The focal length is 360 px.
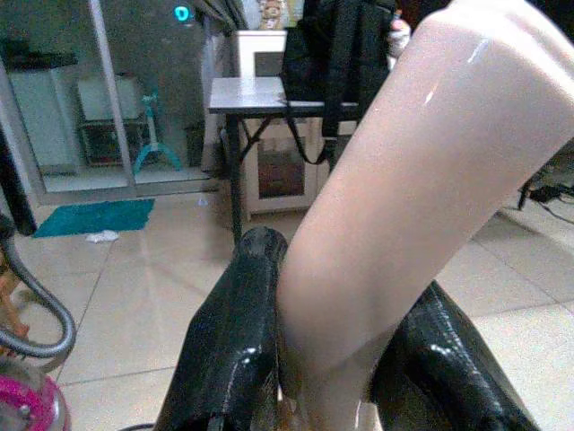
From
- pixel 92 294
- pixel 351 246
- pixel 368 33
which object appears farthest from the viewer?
pixel 92 294

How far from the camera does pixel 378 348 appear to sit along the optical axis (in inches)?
2.45

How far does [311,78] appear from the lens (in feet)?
2.908

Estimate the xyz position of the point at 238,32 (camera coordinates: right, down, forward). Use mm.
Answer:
(-185, -662, 1336)

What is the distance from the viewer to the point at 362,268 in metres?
0.058

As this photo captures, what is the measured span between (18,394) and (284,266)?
89.2cm

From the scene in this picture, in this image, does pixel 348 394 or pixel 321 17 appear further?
pixel 321 17

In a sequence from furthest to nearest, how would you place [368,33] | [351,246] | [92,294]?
[92,294], [368,33], [351,246]

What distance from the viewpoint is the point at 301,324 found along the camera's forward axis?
63 millimetres

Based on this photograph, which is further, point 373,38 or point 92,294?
point 92,294

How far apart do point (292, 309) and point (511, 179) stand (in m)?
0.044

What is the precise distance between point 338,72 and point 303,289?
80.5 cm

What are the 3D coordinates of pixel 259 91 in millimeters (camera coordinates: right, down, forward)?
(-83, -352, 1058)

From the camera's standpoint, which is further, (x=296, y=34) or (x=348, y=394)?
(x=296, y=34)

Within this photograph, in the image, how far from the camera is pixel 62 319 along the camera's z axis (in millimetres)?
1058

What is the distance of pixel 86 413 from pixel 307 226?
3.416 ft

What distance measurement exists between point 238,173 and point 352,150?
90.6cm

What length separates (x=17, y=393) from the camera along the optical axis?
0.700 meters

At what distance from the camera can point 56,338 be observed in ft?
3.368

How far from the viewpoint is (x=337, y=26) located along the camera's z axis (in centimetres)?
75.9

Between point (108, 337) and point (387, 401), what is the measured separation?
3.839ft

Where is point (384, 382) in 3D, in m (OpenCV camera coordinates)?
(0.017, 0.031, 0.064)

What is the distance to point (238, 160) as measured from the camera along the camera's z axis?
941mm
